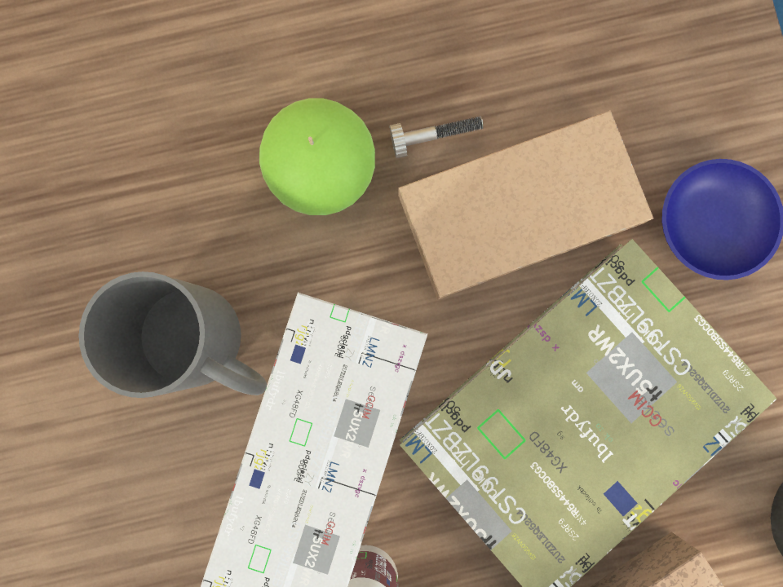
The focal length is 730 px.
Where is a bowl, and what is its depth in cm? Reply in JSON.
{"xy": [723, 219], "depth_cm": 52.8}
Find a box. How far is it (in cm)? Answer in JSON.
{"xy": [316, 450], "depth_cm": 32.5}
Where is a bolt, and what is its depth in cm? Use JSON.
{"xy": [430, 134], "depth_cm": 52.0}
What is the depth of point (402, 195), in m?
0.51
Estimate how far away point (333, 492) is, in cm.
32.4
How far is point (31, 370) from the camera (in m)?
0.53
